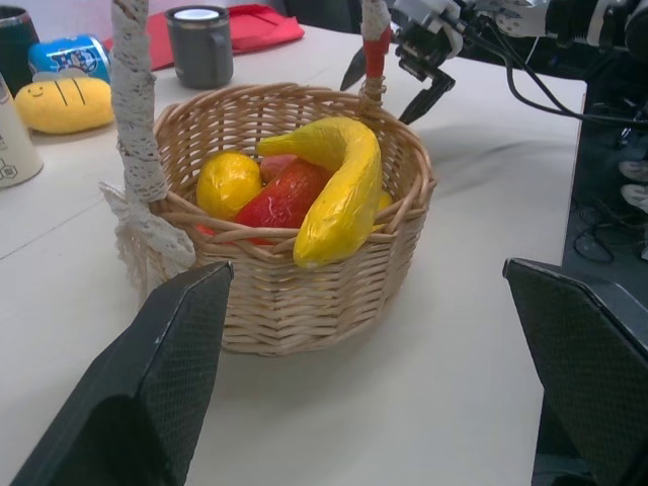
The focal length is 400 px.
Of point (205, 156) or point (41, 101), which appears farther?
point (41, 101)

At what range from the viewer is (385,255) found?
0.687ft

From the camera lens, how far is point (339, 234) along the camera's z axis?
0.175 meters

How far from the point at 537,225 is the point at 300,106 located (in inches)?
9.57

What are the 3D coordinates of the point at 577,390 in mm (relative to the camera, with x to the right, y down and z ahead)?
(47, 27, 73)

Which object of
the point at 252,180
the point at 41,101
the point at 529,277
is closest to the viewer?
the point at 529,277

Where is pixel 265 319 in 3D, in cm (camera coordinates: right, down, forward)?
(-3.1, 4.1, 21.9)

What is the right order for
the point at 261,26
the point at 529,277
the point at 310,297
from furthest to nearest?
1. the point at 261,26
2. the point at 310,297
3. the point at 529,277

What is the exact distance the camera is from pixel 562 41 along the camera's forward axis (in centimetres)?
38.1

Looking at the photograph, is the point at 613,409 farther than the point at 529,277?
No

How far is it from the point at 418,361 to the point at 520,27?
1.117 ft

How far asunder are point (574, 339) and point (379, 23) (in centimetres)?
25.5

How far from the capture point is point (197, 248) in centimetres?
19.0

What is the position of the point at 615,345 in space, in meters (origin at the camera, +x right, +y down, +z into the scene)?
(0.047, 0.016, 0.063)

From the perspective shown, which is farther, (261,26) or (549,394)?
(261,26)

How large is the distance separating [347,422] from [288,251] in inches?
4.22

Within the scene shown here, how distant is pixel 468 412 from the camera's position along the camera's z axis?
0.768ft

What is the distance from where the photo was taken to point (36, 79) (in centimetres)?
47.1

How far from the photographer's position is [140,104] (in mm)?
164

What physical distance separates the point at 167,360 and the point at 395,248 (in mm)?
165

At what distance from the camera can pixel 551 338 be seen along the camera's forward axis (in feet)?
0.266

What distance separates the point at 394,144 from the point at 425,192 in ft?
0.273

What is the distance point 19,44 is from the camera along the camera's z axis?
49.4 cm
